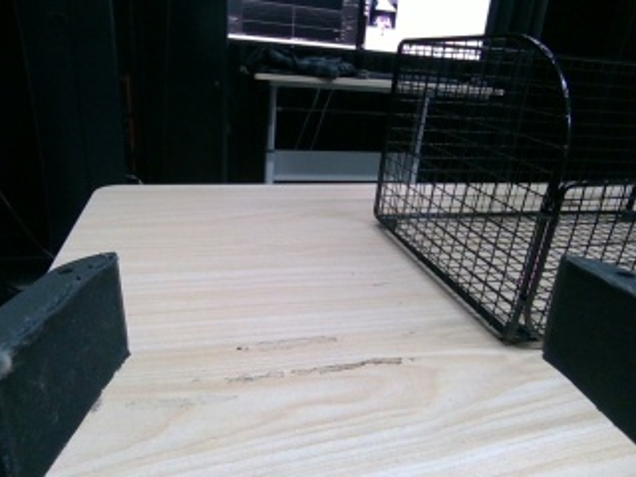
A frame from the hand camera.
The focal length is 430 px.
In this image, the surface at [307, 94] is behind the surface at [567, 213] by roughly 60.9 in.
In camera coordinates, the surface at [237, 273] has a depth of 12.6 in.
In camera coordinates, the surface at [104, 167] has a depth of 57.1 in.
